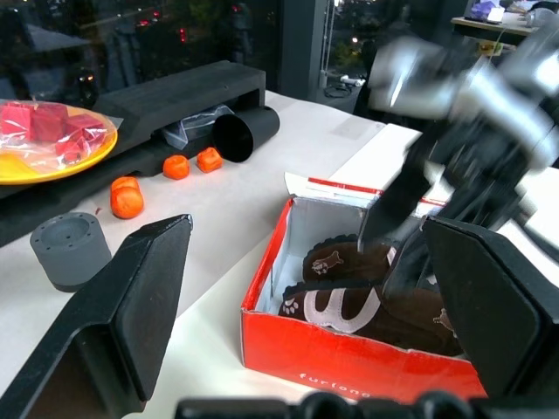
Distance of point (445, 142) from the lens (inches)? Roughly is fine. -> 7 in
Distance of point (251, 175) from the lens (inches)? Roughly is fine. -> 21 in
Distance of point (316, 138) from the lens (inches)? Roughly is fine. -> 25 in
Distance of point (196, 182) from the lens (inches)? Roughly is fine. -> 20 in
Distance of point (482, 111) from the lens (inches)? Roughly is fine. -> 7 in
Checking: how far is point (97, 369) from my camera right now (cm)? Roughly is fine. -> 6 cm
